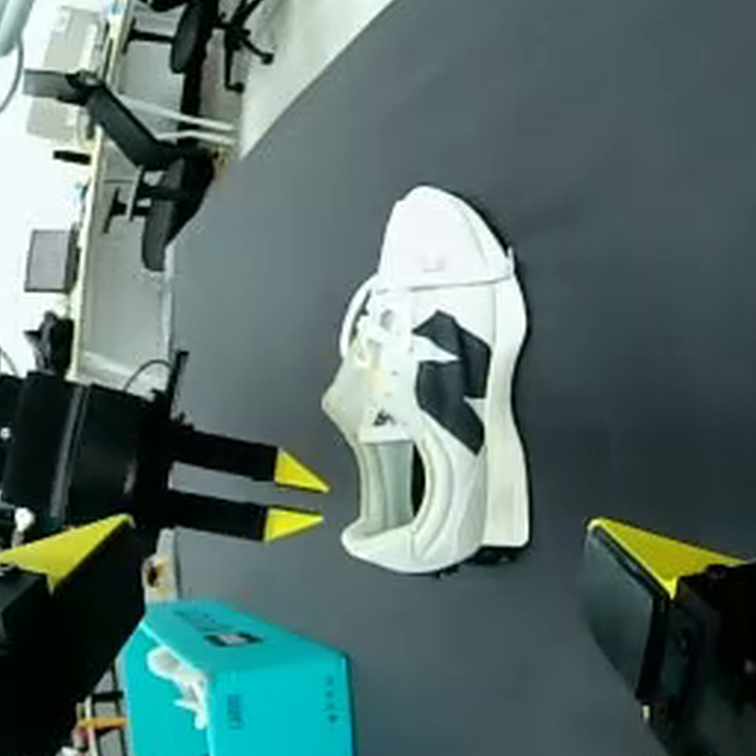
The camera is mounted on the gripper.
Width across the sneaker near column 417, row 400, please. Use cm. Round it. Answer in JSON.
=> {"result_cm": 12}
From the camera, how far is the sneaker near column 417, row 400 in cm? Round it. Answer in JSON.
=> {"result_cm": 40}
